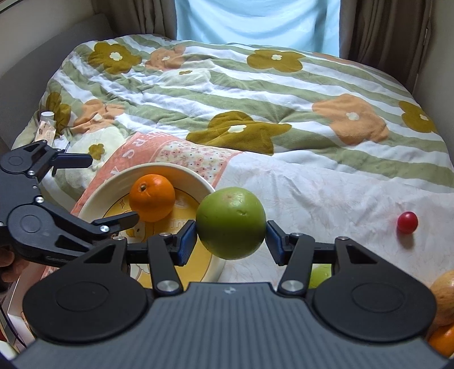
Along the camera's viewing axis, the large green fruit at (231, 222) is 11.9 cm out.
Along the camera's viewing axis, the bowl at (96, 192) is 24.4 cm out.
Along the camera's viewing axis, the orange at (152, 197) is 22.1 cm out.
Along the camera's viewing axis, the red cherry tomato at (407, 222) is 19.8 cm out.
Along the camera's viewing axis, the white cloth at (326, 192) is 25.6 cm out.
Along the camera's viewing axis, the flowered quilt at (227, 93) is 74.5 cm out.
